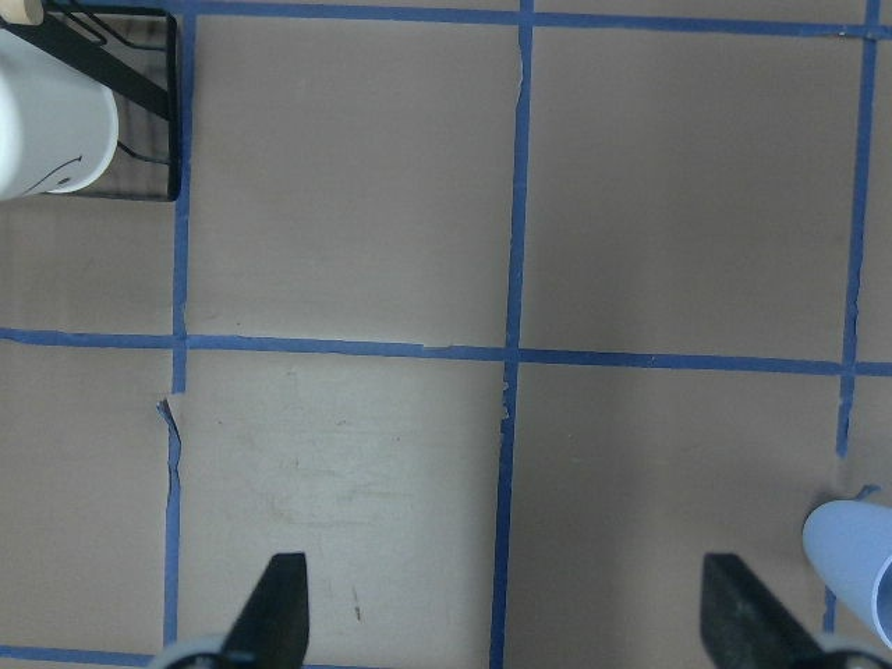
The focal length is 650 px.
[INFO] offset from gripper axis to the cup near (57, 114): left by 22.1 cm and up by 15.3 cm
[INFO] the cup near (57, 114) camera distance: 34.0 cm
